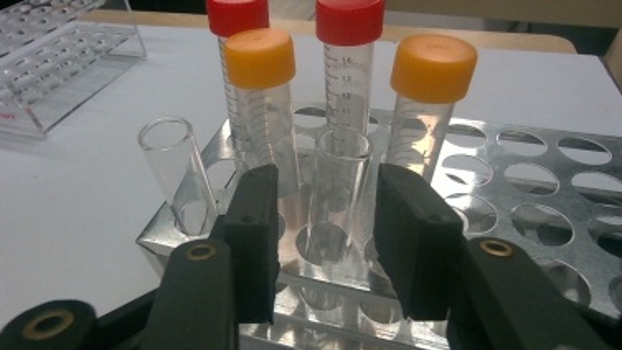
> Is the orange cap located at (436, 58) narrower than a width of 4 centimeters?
yes
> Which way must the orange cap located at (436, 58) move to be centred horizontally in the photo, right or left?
left
